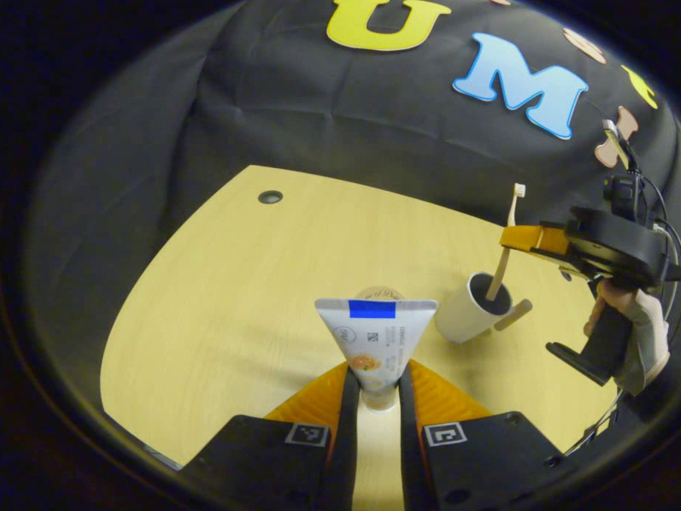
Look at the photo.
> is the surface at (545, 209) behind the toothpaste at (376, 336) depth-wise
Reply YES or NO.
YES
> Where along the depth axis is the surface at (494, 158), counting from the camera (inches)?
20.3 in
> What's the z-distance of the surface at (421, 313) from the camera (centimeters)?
7.3 cm
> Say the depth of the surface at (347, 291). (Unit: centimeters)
42.4 cm
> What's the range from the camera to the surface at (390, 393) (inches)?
4.4 in
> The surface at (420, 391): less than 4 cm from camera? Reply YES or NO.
NO
